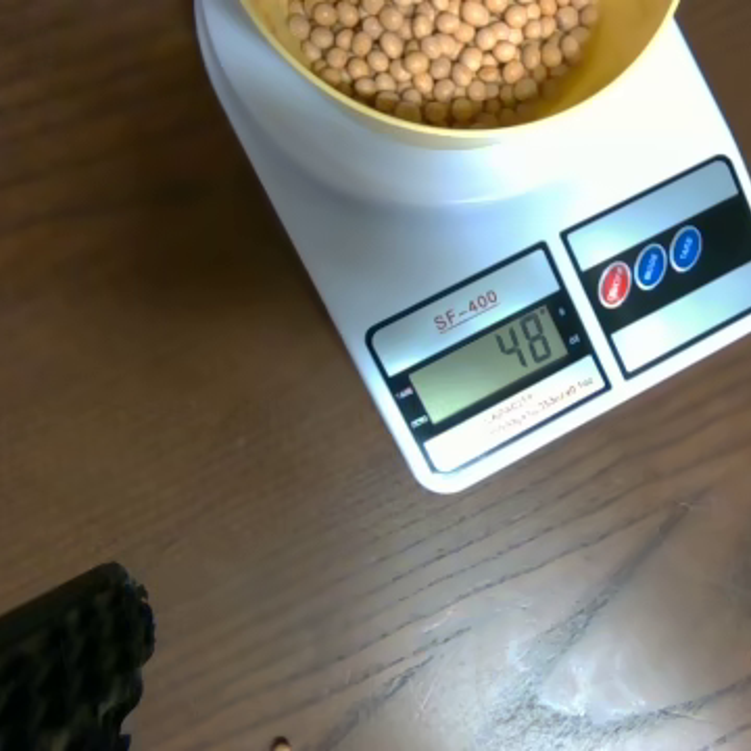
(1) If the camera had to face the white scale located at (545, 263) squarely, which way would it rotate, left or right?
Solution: right
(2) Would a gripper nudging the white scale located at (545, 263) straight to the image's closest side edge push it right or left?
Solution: right
